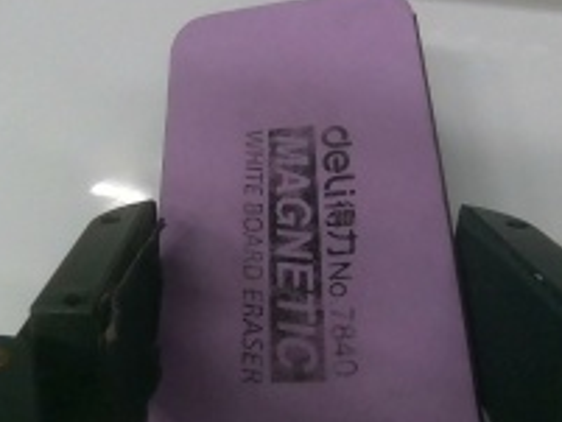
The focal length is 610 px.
Query: How far from the camera would you say the spot at pixel (x=9, y=132) is? (in centimetres)
Result: 16.1 cm
Query: I want to know how far the spot at pixel (x=258, y=392) is from the camera. (in centimetres)
Result: 8.2 cm
Query: What is the range offset of the spot at pixel (x=160, y=15) behind the spot at pixel (x=143, y=317)? (in centimetres)
Result: 9.0 cm
Query: What is the distance between the camera and the spot at pixel (x=99, y=138)? (in centimetres)
Result: 15.6 cm
Query: Compute the norm of the vector from the spot at pixel (x=152, y=375) to the spot at pixel (x=160, y=15). (in centimetres)
Result: 11.9 cm
Query: How far is the spot at pixel (x=353, y=107) from where the picture was taken? (in centimetres)
Result: 9.8 cm
